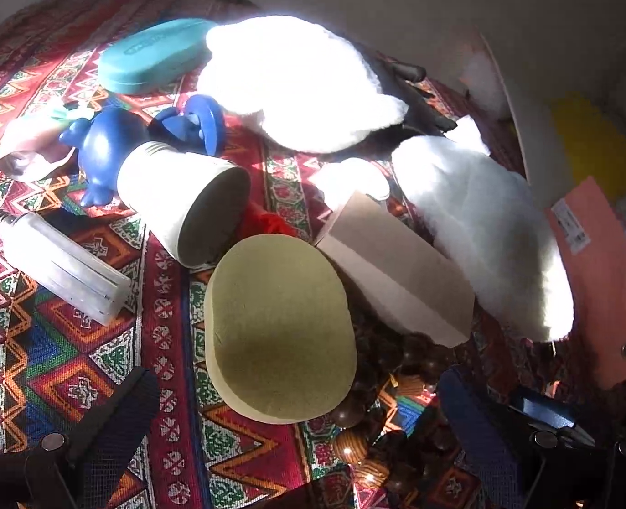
1. i need the depth for pixel 282,405
Report lengths in inches.
4.2 inches.
2. How distant is pixel 40,192 from pixel 392,288, in inches?
8.4 inches.
3. In this picture, how far from the camera is pixel 392,288, in inches?
6.1 inches.
4. How far does the camera sit from pixel 336,358, in inches?
4.9 inches.
5. So how far away from us is pixel 40,192 in this picture, in inches?
5.0 inches.
6. How far off is pixel 101,371 from whoever took this picture, in inches?
4.2 inches.
7. how far between pixel 338,284 and pixel 331,285
Report lengths in inches.
0.2 inches.
8. Let me know whether pixel 331,285 is farther from the camera than 3 inches. True or false?
True.
